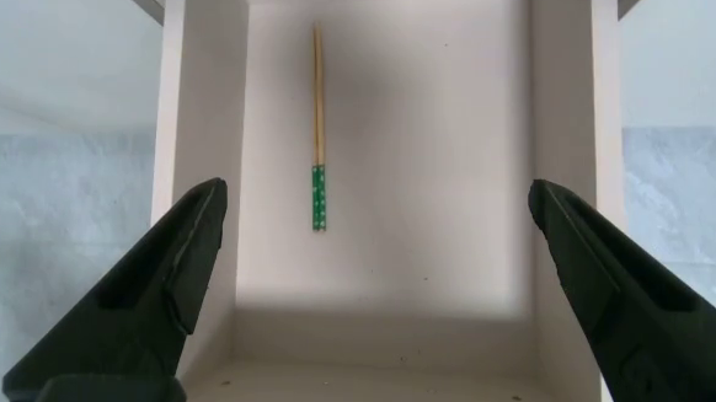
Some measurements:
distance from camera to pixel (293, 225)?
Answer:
About 43.0 centimeters.
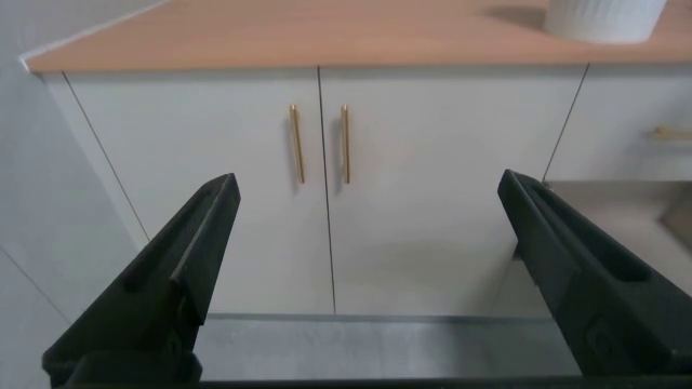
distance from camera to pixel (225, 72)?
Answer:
About 49.6 centimeters.
